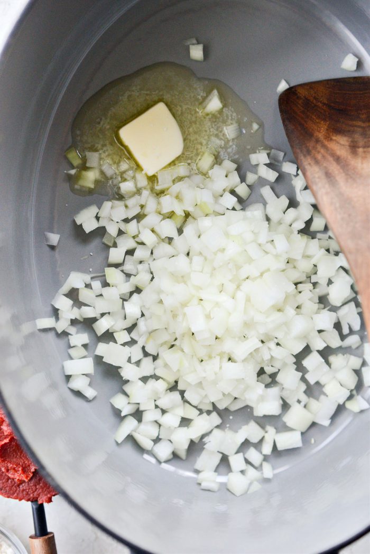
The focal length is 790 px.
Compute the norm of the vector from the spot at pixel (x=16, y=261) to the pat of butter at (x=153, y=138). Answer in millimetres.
91
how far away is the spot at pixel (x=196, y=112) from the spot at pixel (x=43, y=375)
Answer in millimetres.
151
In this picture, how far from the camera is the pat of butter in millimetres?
390
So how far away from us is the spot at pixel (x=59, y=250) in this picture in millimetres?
399
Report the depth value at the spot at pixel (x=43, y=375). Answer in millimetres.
383
